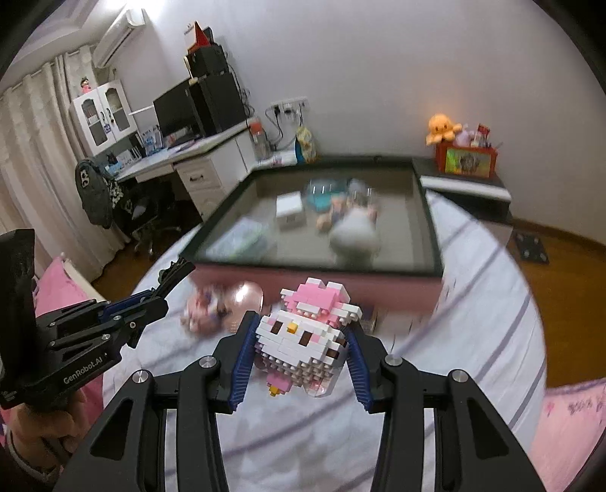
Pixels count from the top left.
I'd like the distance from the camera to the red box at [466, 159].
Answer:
0.845 m
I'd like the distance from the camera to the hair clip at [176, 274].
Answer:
0.177 m
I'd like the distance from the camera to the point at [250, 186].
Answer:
0.394 m
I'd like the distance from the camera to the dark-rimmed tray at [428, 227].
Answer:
0.213 m
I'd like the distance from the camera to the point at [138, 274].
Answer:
1.626 m
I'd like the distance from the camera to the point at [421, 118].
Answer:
0.976 m
